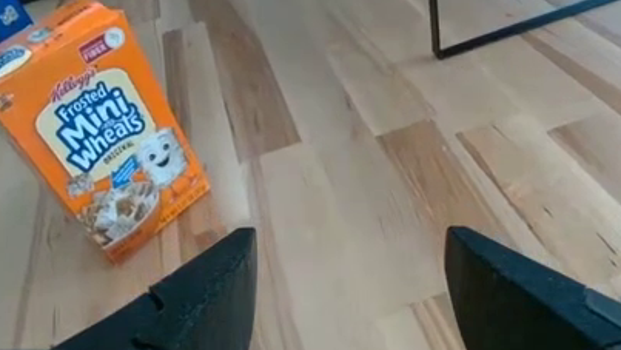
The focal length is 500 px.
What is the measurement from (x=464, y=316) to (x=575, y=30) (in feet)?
1.112

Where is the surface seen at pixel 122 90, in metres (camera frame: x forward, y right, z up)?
(0.252, -0.095, 0.043)

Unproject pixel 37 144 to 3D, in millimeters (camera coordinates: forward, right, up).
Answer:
(230, -126, 14)

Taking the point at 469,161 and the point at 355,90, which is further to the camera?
the point at 355,90

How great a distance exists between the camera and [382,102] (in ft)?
1.130

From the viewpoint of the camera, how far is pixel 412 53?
0.381 meters

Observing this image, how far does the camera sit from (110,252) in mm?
279

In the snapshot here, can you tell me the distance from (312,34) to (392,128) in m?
0.151

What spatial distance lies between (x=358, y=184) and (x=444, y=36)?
16.6cm

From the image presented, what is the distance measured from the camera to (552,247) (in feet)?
0.784

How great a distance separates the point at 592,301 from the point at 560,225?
0.195m

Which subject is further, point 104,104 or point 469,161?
point 469,161

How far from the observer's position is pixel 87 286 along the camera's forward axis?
0.924 feet

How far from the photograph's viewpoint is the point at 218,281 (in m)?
0.079

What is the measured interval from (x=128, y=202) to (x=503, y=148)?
0.215 meters

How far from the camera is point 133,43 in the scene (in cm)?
24.7

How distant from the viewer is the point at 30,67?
217 mm

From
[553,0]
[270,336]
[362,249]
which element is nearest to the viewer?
[270,336]

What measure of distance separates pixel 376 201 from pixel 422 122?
7.1 cm

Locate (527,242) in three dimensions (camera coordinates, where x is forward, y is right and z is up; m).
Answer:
(0.244, 0.106, -0.033)

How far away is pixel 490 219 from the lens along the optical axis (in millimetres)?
258

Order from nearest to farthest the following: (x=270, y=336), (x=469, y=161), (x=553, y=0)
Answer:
(x=270, y=336), (x=469, y=161), (x=553, y=0)

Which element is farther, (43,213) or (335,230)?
(43,213)
